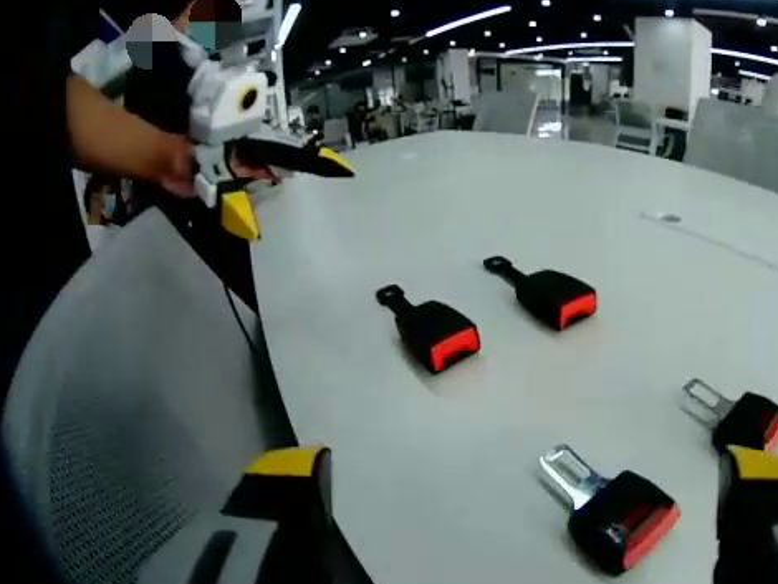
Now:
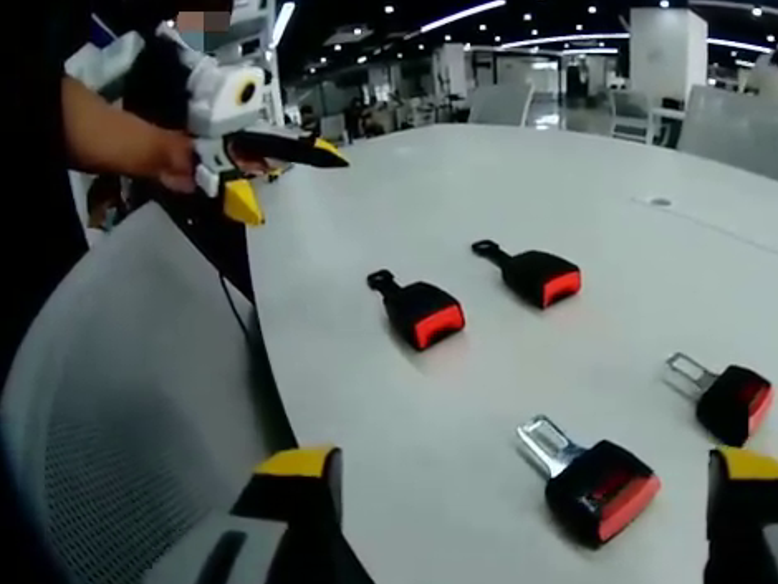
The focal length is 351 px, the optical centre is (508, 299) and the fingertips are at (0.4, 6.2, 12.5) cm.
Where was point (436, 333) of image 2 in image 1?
[451, 356]
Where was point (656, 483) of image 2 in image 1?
[676, 512]
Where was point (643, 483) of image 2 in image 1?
[665, 513]
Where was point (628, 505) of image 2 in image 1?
[651, 535]
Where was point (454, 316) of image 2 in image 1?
[470, 339]
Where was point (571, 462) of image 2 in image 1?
[595, 493]
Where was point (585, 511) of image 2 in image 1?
[611, 542]
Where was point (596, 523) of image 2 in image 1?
[621, 554]
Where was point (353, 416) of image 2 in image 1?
[366, 437]
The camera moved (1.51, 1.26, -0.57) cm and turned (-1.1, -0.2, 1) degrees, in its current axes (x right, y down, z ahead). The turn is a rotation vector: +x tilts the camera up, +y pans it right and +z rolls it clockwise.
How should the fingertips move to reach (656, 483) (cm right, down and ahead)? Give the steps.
Match in image 1: (676, 512)
Lens distortion: too large to triangulate
Depth ≈ 15.4 cm
Right of the camera ≈ 7.8 cm
Down from the camera ≈ 9.7 cm
From the fingertips = (right, down, depth) - fingertips = (7.8, 9.7, 15.4) - (0.4, 6.2, 12.5) = (7.4, 3.5, 2.9) cm
Would the fingertips close on that exact spot? no
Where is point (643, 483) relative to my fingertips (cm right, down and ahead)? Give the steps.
Match in image 1: (665, 513)
Lens distortion: too large to triangulate
Depth ≈ 15.2 cm
Right of the camera ≈ 6.9 cm
Down from the camera ≈ 9.5 cm
From the fingertips = (right, down, depth) - fingertips = (6.9, 9.5, 15.2) - (0.4, 6.2, 12.5) = (6.5, 3.3, 2.7) cm
Would the fingertips close on that exact spot? no
